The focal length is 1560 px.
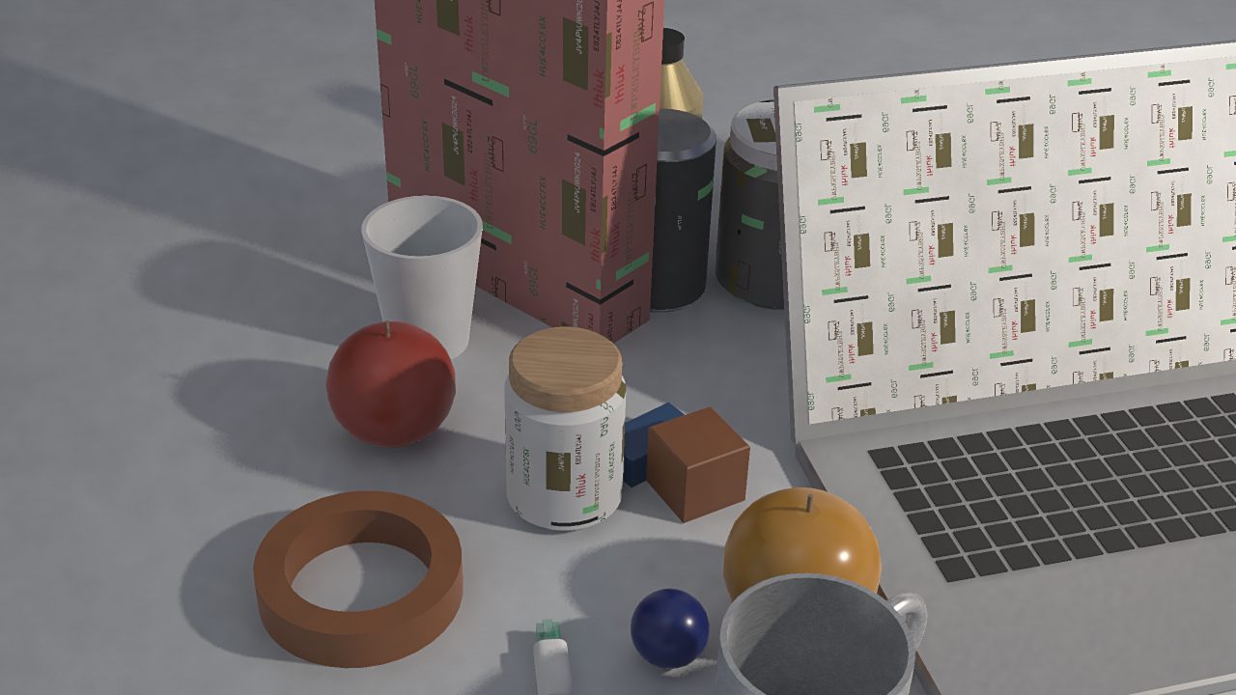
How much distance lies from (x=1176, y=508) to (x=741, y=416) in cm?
25.6

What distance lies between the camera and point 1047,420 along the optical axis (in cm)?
94.1

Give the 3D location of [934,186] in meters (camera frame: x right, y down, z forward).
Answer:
(0.183, -0.093, 0.904)

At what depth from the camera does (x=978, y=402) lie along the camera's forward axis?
37.15 inches

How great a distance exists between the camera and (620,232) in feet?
3.167

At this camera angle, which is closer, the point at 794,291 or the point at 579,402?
the point at 579,402

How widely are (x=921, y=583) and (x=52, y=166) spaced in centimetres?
73.5

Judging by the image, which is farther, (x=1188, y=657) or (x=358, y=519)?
(x=358, y=519)

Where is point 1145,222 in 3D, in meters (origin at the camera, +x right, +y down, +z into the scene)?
(0.320, -0.076, 0.944)

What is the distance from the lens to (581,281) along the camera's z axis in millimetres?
984

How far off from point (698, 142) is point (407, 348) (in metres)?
0.234

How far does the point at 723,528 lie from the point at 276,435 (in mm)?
273

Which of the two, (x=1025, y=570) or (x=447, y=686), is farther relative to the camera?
(x=1025, y=570)

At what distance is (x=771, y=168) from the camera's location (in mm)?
987

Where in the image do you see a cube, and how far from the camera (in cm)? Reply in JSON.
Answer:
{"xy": [697, 463], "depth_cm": 85.5}

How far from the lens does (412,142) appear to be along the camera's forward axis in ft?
3.408

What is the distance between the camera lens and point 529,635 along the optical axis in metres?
0.804

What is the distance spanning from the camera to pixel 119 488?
88.7 cm
